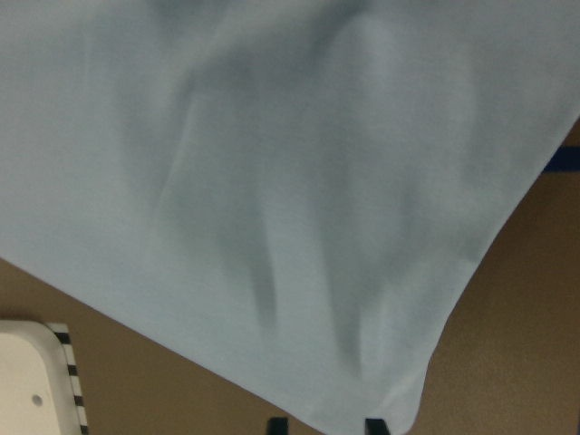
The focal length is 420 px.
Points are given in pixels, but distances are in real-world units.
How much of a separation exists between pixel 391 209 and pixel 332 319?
0.189ft

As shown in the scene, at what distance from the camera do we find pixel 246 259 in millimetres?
197

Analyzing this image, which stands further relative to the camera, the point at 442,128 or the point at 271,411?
the point at 271,411

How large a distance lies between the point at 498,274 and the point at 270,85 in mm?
126

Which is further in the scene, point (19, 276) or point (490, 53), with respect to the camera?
point (19, 276)

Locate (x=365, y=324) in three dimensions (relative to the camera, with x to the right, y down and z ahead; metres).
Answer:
(0.034, 0.049, 0.189)

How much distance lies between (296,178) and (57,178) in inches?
4.70

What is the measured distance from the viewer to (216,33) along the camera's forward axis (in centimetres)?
17.8

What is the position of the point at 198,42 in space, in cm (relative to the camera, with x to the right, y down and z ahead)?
(-4.0, -7.5, 18.0)

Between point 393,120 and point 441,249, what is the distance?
58mm

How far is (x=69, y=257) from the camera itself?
0.214 m

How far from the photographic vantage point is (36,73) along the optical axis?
19.8 cm

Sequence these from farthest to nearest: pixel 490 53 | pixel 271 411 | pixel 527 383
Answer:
pixel 271 411 > pixel 527 383 > pixel 490 53

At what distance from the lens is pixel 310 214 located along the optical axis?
0.187 m

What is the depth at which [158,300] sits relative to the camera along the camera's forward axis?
0.209 meters

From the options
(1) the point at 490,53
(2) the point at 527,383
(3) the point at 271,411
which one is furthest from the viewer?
(3) the point at 271,411

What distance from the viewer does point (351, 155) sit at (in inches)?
6.99

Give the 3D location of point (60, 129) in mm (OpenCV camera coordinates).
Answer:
(-110, -42, 200)

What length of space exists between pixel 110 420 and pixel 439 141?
224 millimetres

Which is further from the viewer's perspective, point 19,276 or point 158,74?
point 19,276

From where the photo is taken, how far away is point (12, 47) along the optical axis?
0.198 m

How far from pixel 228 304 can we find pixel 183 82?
0.104 meters

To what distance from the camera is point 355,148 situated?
17.7 centimetres
